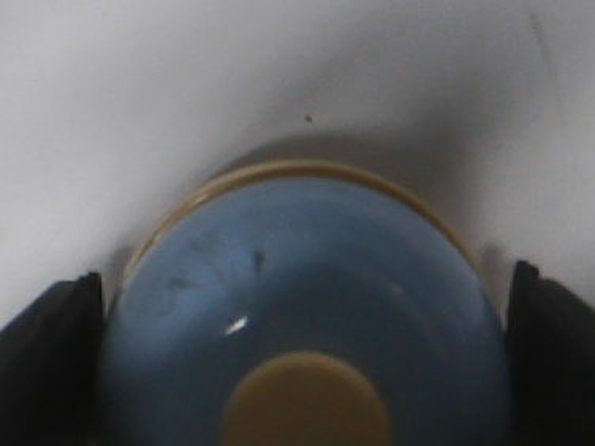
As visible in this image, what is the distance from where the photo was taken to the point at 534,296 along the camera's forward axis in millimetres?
107

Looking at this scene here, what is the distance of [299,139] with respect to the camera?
0.441ft

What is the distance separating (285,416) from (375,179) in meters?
0.05

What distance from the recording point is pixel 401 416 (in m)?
0.09

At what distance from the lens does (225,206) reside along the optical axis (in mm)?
102

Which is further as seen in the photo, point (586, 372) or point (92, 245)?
point (92, 245)

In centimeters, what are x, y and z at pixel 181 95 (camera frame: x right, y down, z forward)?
(-2.0, -2.2, 13.5)

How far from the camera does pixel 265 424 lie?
0.09 metres

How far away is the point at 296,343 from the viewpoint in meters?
0.09

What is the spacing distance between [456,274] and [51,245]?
7.2 cm

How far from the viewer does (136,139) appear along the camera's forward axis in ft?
0.44

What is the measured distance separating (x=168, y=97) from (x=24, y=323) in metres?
0.05

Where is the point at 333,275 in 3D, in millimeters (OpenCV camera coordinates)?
(4, 6, 94)

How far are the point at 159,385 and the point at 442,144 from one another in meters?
0.07

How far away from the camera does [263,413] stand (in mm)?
91

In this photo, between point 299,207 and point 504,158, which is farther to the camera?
point 504,158

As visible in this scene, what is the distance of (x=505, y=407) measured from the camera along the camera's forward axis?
4.01 inches

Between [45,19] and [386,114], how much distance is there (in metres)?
0.06

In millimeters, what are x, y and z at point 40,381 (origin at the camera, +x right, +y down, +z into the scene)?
(-30, 19, 95)

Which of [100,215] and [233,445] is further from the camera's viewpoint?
[100,215]
